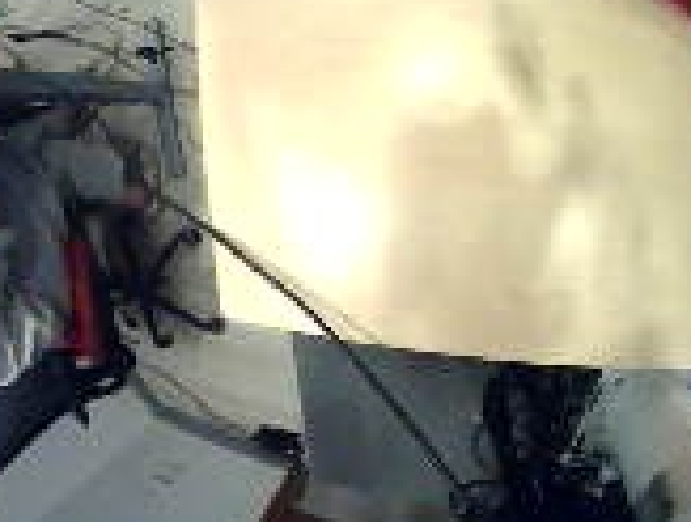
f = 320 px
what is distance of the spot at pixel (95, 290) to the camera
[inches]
about 30.9 inches

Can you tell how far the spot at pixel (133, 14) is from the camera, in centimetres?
about 95.4 centimetres

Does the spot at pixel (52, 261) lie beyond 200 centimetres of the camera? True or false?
false

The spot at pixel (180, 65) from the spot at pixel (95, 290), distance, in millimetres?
about 879 millimetres

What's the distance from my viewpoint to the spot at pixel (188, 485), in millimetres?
about 1178 millimetres

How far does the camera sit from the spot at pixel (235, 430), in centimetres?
about 146.9 centimetres

